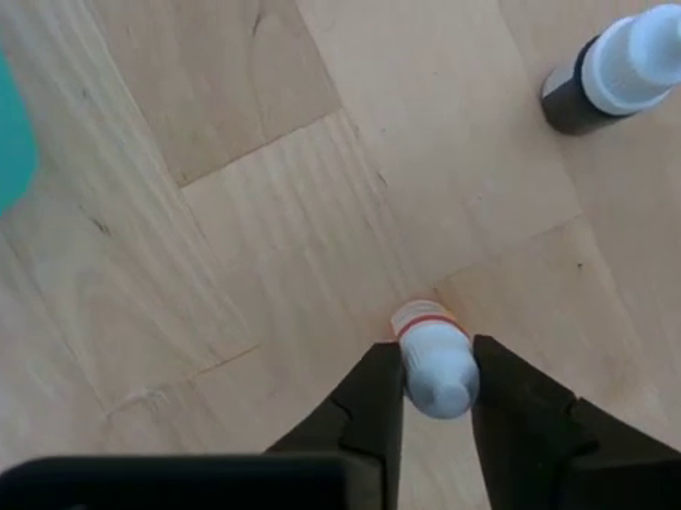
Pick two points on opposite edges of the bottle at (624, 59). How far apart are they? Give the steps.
Actual size: about 1.7 cm
Edge pixels: (603, 31), (656, 102)
Apparent size = sqrt((656 - 603)^2 + (102 - 31)^2) = 89 px
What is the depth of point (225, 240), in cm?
12.6
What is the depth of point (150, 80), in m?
0.121
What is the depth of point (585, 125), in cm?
11.4
